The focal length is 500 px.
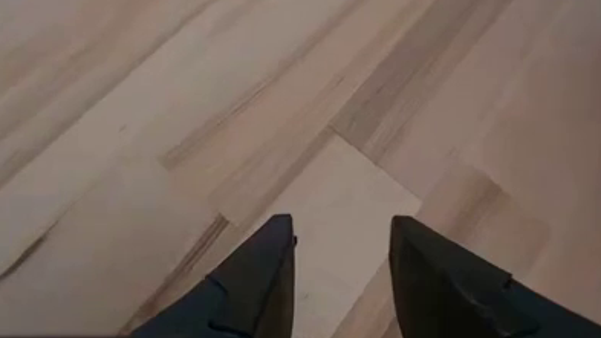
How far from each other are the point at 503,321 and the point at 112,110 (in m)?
0.15

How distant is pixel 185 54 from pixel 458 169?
11.2 centimetres

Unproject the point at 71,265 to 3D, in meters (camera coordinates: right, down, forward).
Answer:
(-0.072, 0.030, 0.156)

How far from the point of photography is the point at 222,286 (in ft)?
0.24

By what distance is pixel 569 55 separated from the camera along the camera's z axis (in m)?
0.21

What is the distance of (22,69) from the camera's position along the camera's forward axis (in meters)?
0.17

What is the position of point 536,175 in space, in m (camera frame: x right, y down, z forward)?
(0.092, 0.002, 0.191)

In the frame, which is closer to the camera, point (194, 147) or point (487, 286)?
point (487, 286)

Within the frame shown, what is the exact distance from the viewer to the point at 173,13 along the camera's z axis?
0.19 metres

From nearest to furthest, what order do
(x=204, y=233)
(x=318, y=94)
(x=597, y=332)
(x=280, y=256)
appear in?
(x=597, y=332), (x=280, y=256), (x=204, y=233), (x=318, y=94)

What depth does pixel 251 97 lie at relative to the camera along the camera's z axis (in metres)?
0.18

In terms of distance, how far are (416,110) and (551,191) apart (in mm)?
60

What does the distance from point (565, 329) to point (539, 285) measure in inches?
5.05

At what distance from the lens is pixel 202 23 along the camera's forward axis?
0.19 m

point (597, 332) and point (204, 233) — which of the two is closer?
point (597, 332)

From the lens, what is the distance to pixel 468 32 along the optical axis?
0.683 feet

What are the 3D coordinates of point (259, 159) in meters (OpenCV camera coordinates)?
(-0.015, -0.003, 0.176)

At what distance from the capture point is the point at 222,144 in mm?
176

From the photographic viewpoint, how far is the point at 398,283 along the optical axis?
0.10 m

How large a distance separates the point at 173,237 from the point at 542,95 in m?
0.16

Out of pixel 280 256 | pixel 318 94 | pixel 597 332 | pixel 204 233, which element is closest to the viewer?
pixel 597 332

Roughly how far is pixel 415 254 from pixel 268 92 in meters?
0.11
